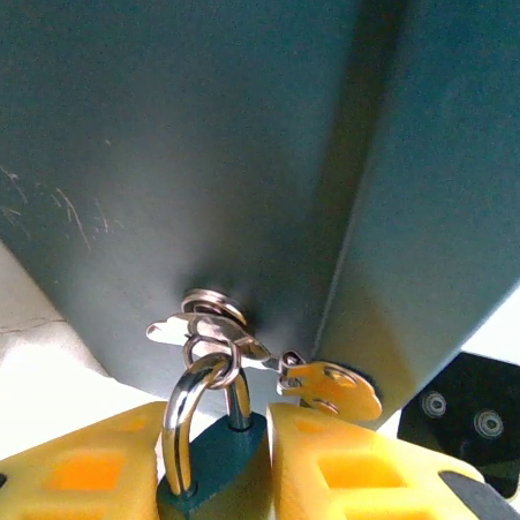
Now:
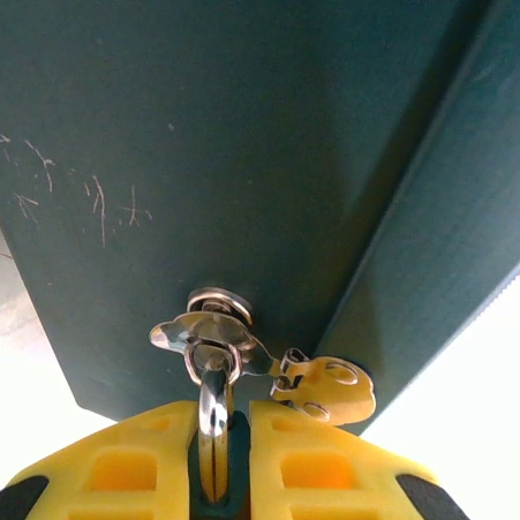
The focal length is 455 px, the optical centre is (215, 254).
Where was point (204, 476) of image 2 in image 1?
moved
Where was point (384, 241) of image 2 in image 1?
moved
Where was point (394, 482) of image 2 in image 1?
on the gripper
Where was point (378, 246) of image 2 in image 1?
moved
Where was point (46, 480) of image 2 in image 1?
on the gripper
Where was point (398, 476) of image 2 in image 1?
on the gripper
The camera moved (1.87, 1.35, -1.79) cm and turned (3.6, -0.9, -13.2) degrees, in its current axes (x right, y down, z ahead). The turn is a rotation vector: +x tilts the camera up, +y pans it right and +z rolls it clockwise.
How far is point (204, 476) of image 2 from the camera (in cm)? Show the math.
Match in image 1: it moved, so can't triangulate
Depth by eye ≈ 6.9 cm
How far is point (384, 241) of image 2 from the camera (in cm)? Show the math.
Match in image 1: it moved, so can't triangulate
Depth by eye ≈ 6.2 cm
